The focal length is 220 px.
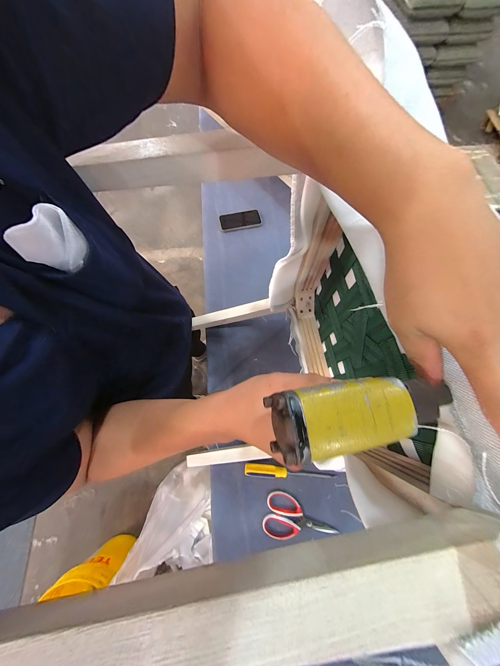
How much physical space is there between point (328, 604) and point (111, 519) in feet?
4.957

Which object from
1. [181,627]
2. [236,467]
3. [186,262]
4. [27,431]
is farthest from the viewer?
[186,262]

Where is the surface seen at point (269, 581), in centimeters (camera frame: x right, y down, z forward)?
(1.2, 15.2, 13.5)

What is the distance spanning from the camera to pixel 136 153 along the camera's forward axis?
0.255m

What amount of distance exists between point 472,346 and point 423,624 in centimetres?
16.7

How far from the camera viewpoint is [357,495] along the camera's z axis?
28.7 centimetres

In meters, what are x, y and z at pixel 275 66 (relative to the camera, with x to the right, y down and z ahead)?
(0.018, -0.190, 0.158)

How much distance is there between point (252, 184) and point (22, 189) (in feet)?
2.984

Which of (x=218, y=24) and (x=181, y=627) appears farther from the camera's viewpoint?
(x=218, y=24)

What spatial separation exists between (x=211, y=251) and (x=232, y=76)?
0.716m

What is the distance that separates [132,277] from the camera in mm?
241

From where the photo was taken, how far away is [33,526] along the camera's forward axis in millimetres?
1133

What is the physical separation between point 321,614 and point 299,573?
0.77 inches

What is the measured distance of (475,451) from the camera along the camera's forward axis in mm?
167

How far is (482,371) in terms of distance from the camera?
0.151 metres

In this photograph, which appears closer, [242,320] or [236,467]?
[236,467]

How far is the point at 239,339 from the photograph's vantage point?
0.721m

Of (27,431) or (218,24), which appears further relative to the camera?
(27,431)

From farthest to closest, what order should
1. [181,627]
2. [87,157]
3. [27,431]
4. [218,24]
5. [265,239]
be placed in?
[265,239] > [87,157] > [27,431] > [218,24] > [181,627]

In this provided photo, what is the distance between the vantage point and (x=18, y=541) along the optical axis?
1.077 meters

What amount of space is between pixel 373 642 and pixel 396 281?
220mm

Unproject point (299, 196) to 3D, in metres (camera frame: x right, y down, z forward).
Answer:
(0.084, -0.235, 0.381)

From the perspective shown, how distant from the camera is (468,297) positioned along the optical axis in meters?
0.145
